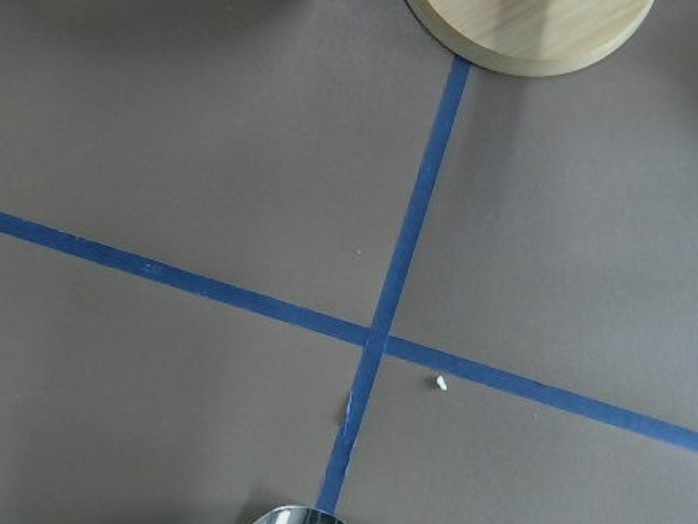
Question: Give me the direct distance from the surface at x=582, y=257 to the surface at x=568, y=445.
Answer: 0.098 meters.

Question: distance from camera to the surface at x=458, y=208?
Answer: 0.394 meters.

Question: Tell me the distance from the viewpoint to the surface at x=2, y=473.
Answer: 0.356 meters.

Question: Does the gap between the lens and the surface at x=245, y=0 exceed 0.2 meters? Write 1 for yes and 0 for no.
Answer: 1

Question: Measure the straight-line distance from the surface at x=2, y=473 to the surface at x=371, y=126.
Answer: 0.254 meters.

Question: please estimate depth for the surface at x=582, y=257
Answer: 0.399 meters.

